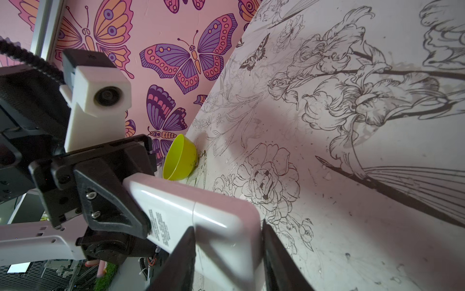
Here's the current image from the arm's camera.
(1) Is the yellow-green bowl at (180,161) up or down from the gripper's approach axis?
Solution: down
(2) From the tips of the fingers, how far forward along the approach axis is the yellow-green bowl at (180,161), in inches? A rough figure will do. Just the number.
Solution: 10
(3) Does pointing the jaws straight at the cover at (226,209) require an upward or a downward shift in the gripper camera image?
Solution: up
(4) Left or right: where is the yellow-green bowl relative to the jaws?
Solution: left
